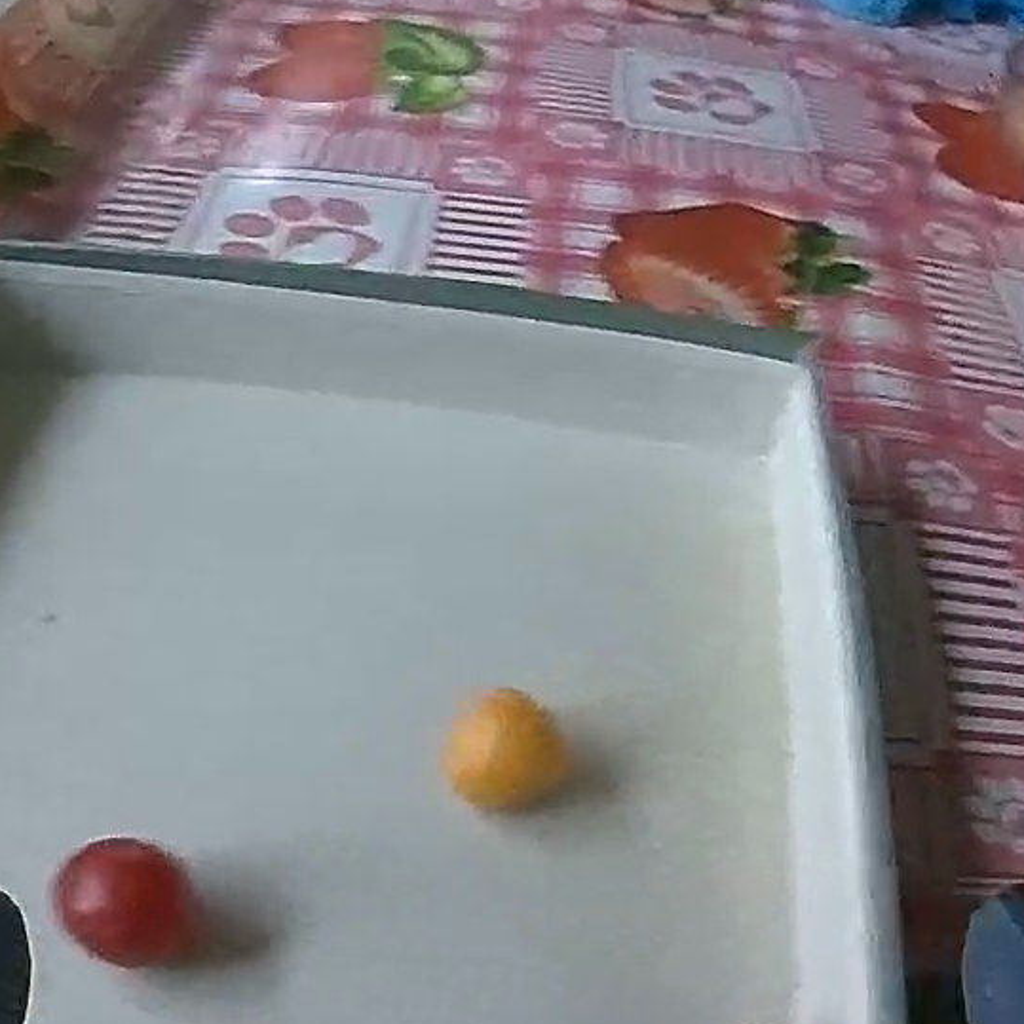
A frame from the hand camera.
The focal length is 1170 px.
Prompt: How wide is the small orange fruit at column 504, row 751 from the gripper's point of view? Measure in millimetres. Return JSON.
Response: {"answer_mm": 22}

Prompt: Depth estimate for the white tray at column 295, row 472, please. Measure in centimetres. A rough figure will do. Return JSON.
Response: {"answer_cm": 26}

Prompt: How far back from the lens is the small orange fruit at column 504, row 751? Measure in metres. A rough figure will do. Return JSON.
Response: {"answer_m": 0.20}

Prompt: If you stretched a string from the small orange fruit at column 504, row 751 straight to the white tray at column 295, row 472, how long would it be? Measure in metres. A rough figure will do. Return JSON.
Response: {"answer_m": 0.09}

